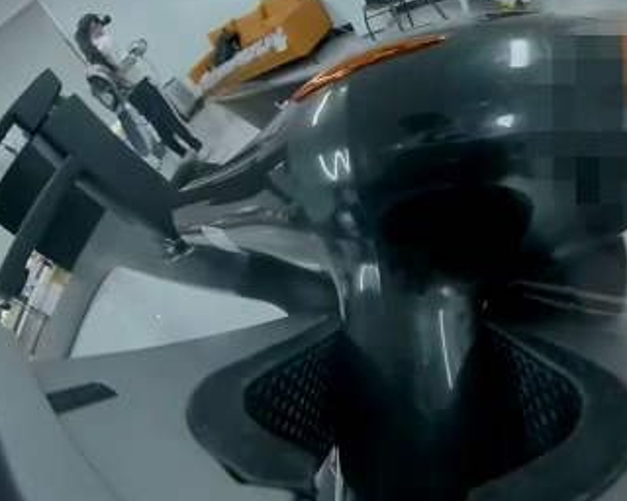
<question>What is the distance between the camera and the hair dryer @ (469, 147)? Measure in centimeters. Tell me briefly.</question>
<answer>The hair dryer @ (469, 147) sits 5.3 centimeters from the camera.</answer>
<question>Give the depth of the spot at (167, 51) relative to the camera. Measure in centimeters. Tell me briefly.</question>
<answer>Relative to the camera, the spot at (167, 51) sits at a depth of 362.2 centimeters.</answer>
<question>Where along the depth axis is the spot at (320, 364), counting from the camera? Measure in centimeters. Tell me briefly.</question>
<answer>The camera sees the spot at (320, 364) at a depth of 8.8 centimeters.</answer>
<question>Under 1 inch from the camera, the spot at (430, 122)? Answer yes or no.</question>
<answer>no</answer>
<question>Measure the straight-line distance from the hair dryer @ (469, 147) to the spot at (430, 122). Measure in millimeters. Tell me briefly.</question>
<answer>The spot at (430, 122) lies at a distance from the hair dryer @ (469, 147) of about 11 millimeters.</answer>
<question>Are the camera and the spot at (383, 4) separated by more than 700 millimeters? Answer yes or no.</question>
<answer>yes</answer>
